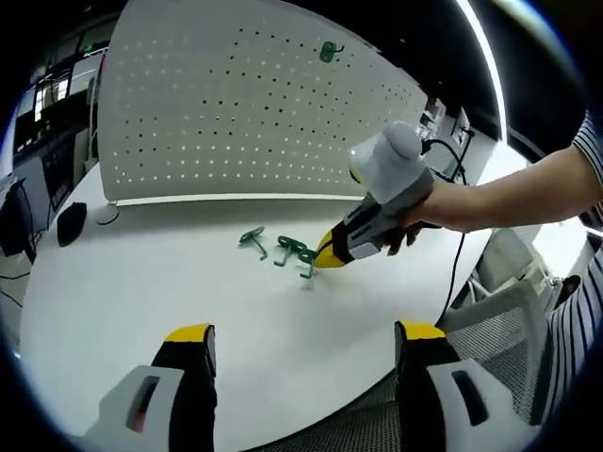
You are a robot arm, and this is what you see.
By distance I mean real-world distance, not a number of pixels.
**Question:** I'm wondering how far the spot at <316, 237> is from the spot at <173, 103>.
**Answer:** 0.326 meters.

**Question:** the depth at the spot at <173, 103>?
**Answer:** 0.203 meters.

**Question:** From where the camera stands, is the spot at <415, 333> or the spot at <304, 215> closer?
**Answer:** The spot at <415, 333>.

**Question:** What's the distance to the spot at <223, 259> from the camera position?
**Answer:** 0.248 meters.

**Question:** What's the length of the vector from the spot at <223, 259> to the spot at <170, 270>?
**Answer:** 0.075 meters.

**Question:** From the camera, how far is the spot at <316, 237>?
**Answer:** 0.344 meters.

**Question:** The spot at <304, 215> to the spot at <415, 333>, how far?
**Answer:** 0.323 meters.

**Question:** So how far away from us is the spot at <269, 358> in this picture?
**Answer:** 0.166 meters.

